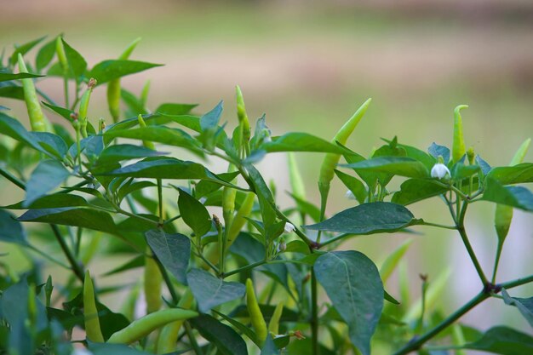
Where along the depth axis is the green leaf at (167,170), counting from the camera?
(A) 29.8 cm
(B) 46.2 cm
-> (B)
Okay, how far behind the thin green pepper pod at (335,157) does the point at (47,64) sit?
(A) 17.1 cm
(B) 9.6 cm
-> (B)
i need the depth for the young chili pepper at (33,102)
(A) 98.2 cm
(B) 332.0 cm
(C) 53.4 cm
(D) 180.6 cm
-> (C)
